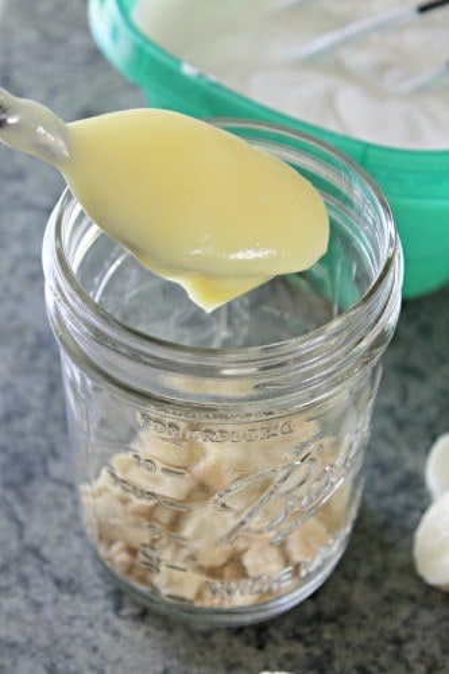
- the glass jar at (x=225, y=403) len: 129 millimeters
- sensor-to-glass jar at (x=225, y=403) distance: 453 millimeters
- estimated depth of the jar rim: 439 millimeters
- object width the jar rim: 78 millimeters
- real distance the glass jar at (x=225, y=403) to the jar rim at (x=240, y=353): 19 millimeters
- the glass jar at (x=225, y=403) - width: 81 millimeters
